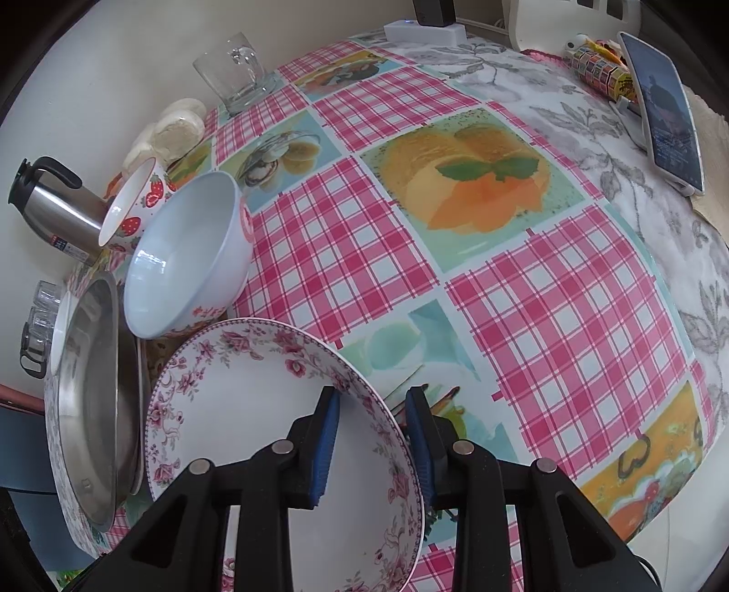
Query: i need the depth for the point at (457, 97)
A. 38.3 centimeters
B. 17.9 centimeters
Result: B
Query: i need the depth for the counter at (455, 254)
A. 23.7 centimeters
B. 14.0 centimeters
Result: B
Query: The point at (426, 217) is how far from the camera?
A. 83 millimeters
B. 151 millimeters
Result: B
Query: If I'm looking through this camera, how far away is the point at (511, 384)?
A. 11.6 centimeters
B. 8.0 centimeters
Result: A
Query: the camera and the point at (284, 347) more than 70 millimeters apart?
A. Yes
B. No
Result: A
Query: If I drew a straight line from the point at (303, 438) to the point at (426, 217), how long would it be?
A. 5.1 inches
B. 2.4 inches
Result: A
